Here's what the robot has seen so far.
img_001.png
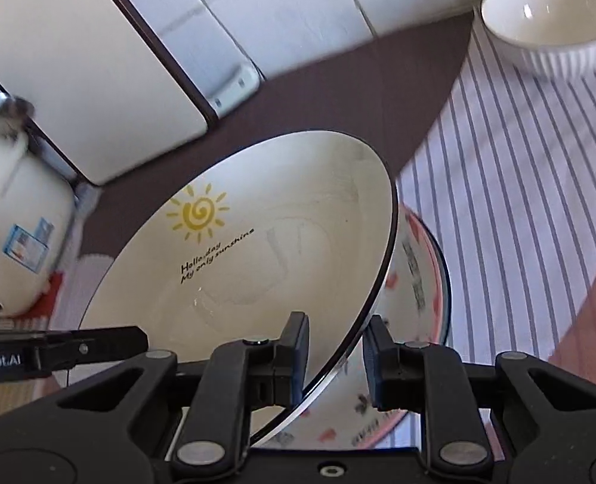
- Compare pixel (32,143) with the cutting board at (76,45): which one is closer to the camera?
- Closer: the cutting board at (76,45)
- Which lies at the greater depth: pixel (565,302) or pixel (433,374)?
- Pixel (565,302) sits farther back.
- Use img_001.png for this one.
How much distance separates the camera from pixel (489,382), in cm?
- 8.5 cm.
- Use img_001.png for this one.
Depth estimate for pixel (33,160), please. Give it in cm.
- Roughly 59.9 cm from the viewpoint.
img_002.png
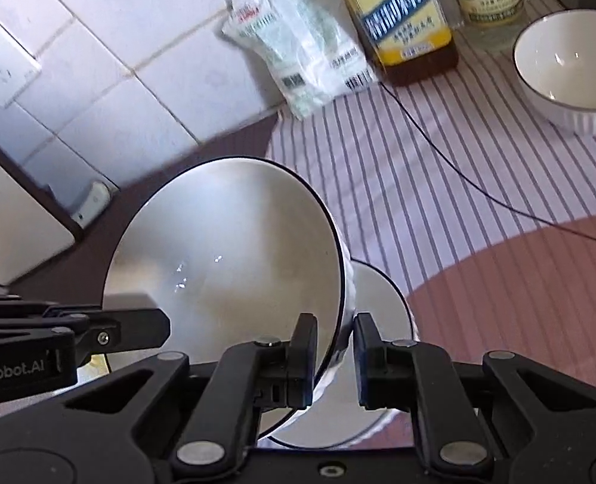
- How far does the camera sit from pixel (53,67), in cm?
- Around 42.1 cm.
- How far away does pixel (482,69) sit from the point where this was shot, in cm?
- It's roughly 36.2 cm from the lens.
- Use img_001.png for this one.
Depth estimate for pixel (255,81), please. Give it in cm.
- Pixel (255,81) sits about 49.5 cm away.
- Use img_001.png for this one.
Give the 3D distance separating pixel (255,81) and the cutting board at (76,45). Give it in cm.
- ~22.9 cm
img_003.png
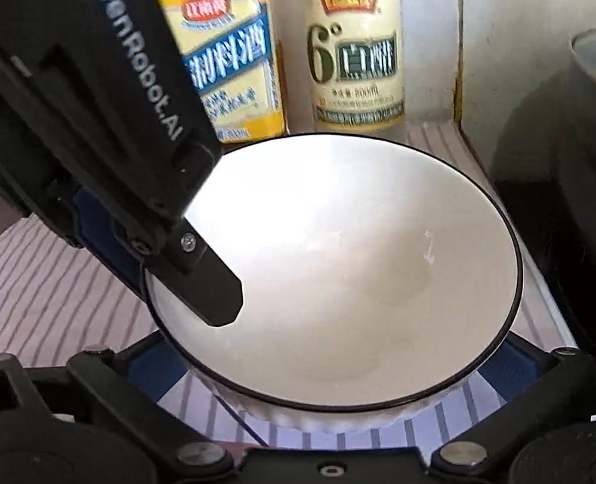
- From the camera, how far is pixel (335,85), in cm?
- 26.4 cm, roughly.
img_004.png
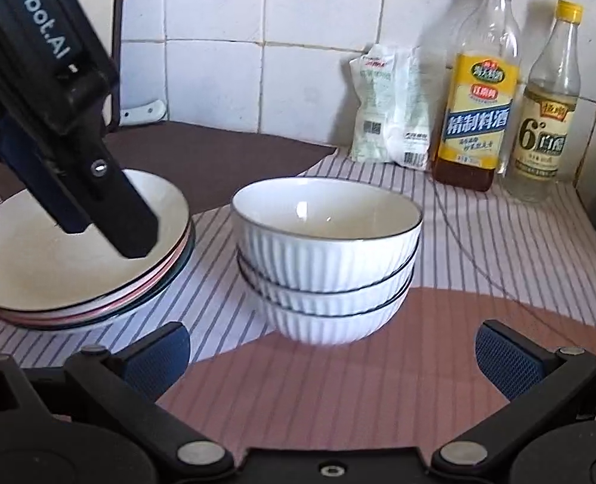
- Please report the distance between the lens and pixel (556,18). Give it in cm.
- The camera is 41.8 cm from pixel (556,18).
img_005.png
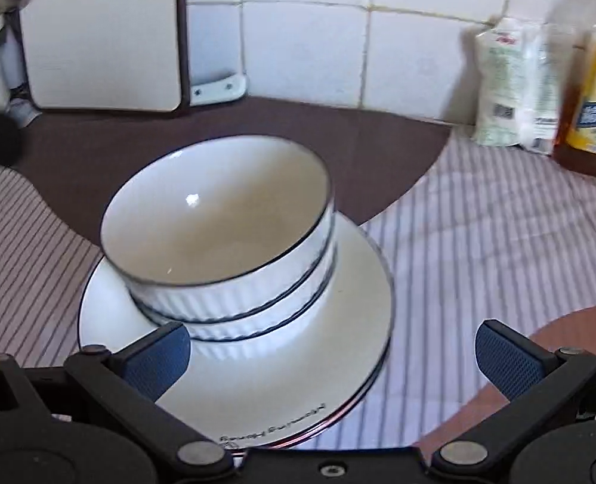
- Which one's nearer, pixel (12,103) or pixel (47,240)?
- Pixel (47,240) is nearer the lens.
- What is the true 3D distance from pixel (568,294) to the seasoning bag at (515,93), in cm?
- ~22.7 cm
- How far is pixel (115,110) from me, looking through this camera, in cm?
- Estimated at 53.1 cm.
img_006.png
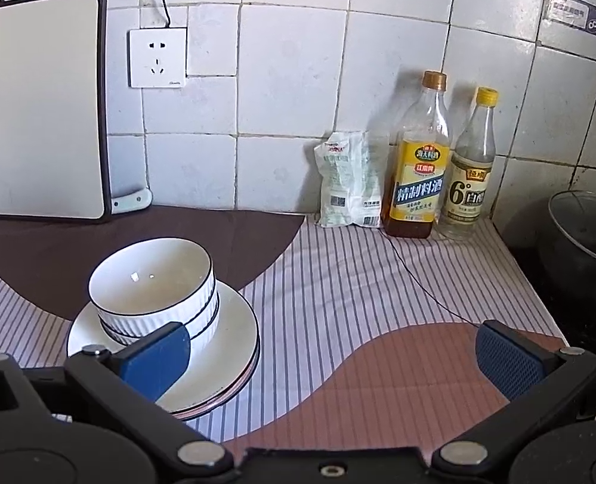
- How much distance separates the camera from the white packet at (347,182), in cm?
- Roughly 67.0 cm.
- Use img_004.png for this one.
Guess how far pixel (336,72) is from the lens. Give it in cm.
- It's about 54.2 cm away.
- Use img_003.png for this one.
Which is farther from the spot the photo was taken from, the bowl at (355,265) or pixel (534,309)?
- It would be pixel (534,309).
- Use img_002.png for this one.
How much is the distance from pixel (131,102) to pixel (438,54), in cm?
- It's about 34.4 cm.
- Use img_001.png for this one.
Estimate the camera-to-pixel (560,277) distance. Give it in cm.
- It's 23.0 cm away.
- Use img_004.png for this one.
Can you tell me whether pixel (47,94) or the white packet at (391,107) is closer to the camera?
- That would be pixel (47,94).
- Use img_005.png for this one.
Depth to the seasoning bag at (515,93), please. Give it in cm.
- Estimated at 41.5 cm.
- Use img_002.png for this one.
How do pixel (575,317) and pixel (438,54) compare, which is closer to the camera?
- Pixel (575,317) sits closer.
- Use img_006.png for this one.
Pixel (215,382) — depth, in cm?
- Estimated at 39.5 cm.
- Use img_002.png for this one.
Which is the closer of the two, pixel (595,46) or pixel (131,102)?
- Pixel (595,46) is in front.
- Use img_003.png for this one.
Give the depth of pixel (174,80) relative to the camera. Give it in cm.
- Roughly 7.3 cm.
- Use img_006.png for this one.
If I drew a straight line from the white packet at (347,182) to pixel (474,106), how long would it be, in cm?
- ~23.6 cm
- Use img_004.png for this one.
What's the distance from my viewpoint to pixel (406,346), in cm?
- Depth: 30.7 cm.
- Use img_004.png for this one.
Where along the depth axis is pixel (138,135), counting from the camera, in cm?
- The camera is 59.0 cm from pixel (138,135).
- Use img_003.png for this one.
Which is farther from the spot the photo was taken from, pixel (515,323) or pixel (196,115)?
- Pixel (515,323) is further away.
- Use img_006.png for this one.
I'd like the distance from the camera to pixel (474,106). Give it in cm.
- 63.4 cm or so.
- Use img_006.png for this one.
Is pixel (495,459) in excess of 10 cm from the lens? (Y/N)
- N
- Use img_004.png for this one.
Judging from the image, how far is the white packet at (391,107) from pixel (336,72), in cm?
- Around 9.2 cm.
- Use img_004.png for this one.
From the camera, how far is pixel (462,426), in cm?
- Around 25.2 cm.
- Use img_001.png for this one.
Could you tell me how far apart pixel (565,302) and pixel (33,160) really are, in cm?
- Somewhere around 70.1 cm.
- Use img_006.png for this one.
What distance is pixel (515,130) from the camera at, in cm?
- Roughly 66.1 cm from the viewpoint.
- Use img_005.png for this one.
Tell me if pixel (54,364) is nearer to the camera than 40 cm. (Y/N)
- Y
